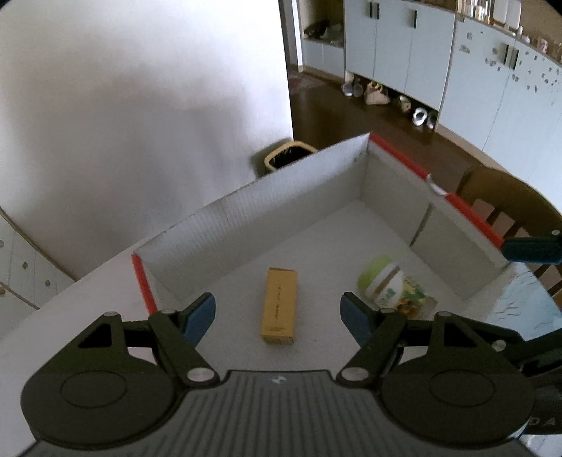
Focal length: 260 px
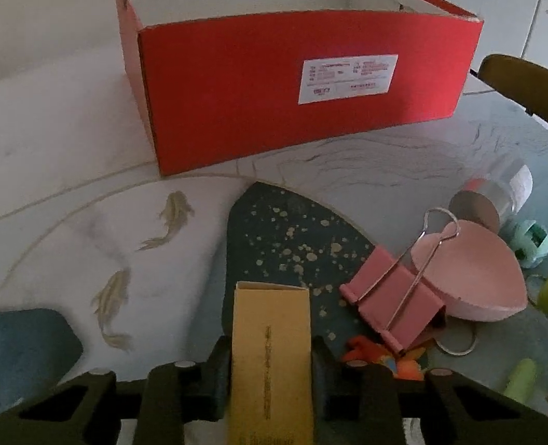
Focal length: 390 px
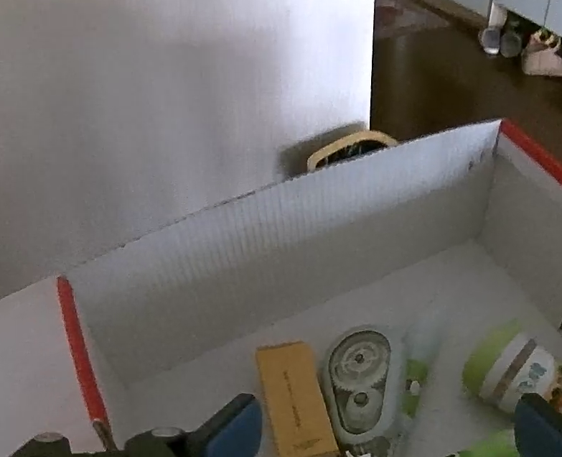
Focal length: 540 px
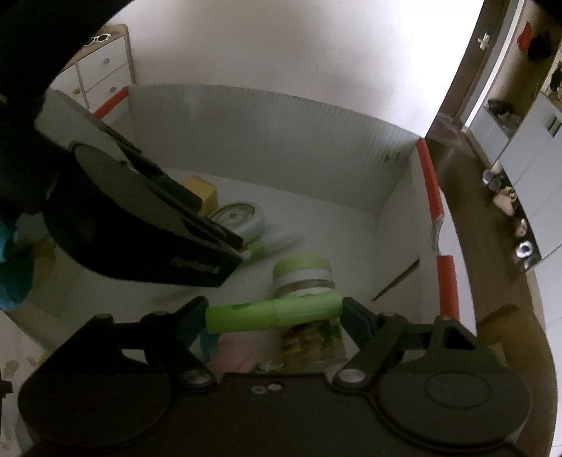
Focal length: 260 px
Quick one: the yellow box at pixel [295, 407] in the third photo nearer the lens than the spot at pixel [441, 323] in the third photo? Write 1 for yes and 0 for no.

1

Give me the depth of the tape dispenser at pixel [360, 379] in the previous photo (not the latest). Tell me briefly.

Approximately 27.7 cm.

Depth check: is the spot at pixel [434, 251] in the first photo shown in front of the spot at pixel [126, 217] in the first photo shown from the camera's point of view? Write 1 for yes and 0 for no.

1

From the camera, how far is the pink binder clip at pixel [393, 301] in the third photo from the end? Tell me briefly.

Approximately 16.8 cm.

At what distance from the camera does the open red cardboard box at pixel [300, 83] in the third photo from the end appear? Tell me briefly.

Close to 24.0 cm.

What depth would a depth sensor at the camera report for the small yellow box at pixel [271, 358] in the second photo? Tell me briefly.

Roughly 12.2 cm.

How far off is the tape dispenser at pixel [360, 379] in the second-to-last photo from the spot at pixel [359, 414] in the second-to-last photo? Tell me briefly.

Around 2.1 cm, point to point.

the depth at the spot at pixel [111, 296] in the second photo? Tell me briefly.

Close to 18.9 cm.

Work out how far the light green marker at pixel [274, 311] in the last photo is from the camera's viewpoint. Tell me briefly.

It's roughly 14.1 cm from the lens.

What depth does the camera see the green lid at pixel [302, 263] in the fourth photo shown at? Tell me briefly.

That's 17.4 cm.

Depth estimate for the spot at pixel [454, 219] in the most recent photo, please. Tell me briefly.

Roughly 131.2 cm from the viewpoint.

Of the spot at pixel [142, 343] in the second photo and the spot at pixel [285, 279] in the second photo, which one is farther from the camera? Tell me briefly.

The farther one is the spot at pixel [285, 279] in the second photo.

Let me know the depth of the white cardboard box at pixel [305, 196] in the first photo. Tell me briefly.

Estimated at 27.7 cm.

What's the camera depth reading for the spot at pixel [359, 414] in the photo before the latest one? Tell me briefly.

Roughly 26.2 cm.

